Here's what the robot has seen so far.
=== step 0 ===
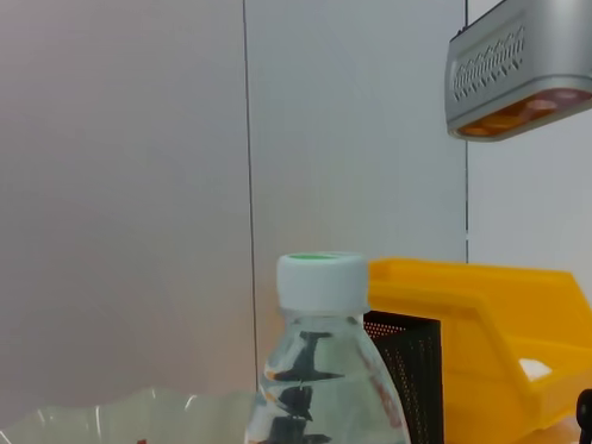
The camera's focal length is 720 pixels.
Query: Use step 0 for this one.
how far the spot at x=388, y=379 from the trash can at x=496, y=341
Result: roughly 0.27 m
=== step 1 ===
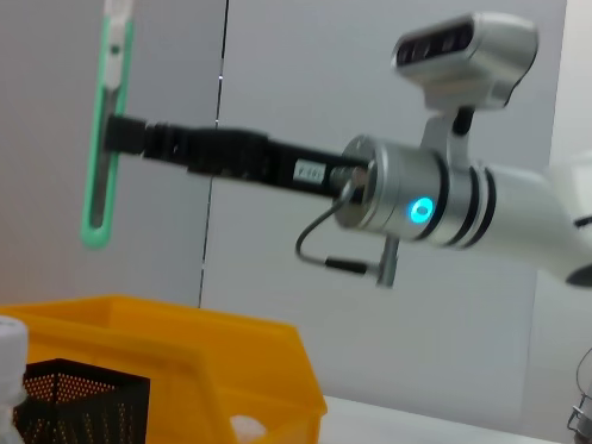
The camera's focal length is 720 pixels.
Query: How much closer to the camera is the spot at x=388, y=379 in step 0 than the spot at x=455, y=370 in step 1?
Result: 0.56 m
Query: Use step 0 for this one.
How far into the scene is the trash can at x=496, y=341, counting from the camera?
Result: roughly 0.50 m
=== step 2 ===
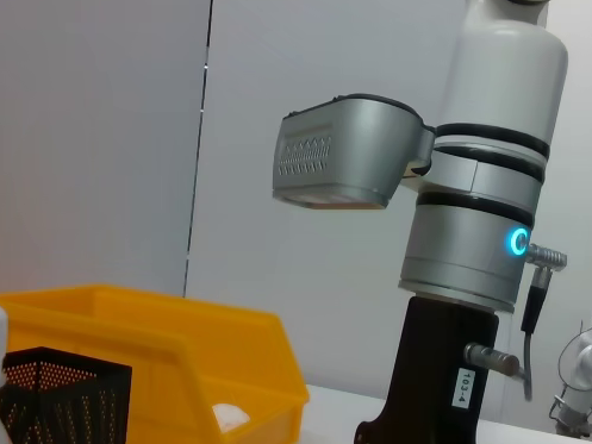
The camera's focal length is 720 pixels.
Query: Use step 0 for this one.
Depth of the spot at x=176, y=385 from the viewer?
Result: roughly 0.61 m
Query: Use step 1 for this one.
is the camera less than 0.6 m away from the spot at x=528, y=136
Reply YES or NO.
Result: NO
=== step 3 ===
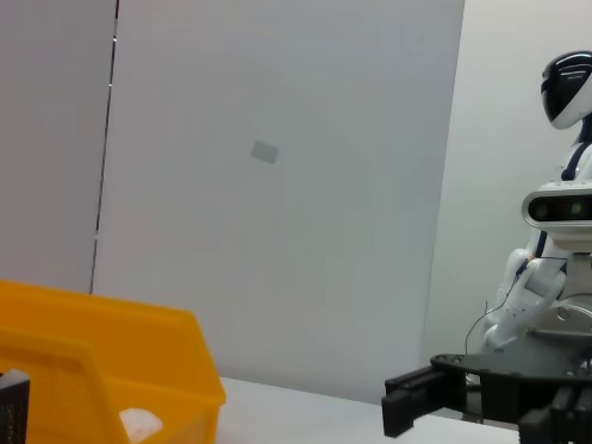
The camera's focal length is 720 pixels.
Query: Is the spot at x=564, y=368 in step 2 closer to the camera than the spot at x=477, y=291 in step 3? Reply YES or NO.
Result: YES
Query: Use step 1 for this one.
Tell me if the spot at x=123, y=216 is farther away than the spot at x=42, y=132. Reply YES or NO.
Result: YES
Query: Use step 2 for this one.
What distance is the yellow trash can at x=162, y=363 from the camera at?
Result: roughly 0.47 m
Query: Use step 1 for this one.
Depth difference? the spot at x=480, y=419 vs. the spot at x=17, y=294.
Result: roughly 0.17 m
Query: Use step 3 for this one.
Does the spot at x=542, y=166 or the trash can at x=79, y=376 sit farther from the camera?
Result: the spot at x=542, y=166
